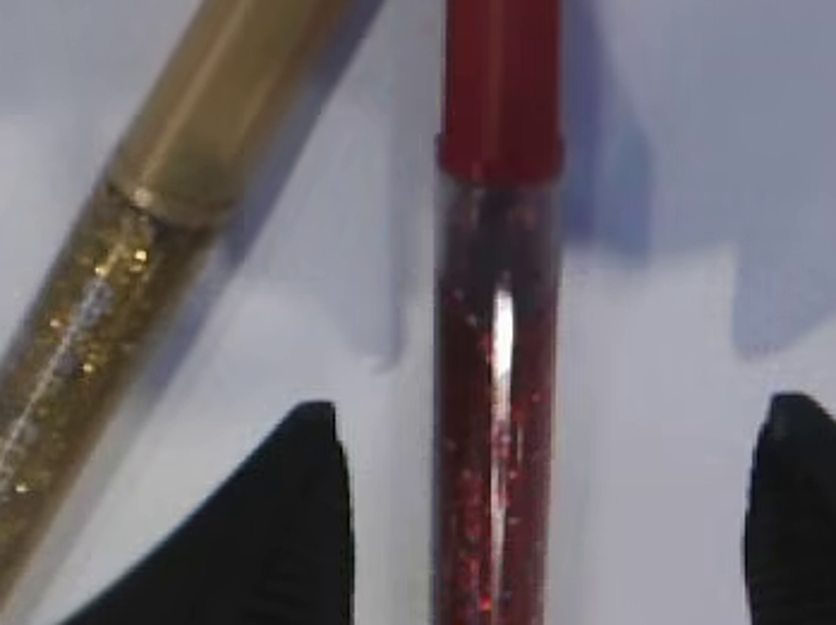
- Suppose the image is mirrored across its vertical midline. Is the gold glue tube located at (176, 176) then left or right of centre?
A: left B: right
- B
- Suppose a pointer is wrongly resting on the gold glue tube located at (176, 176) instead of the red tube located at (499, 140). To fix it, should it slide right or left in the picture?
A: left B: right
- B
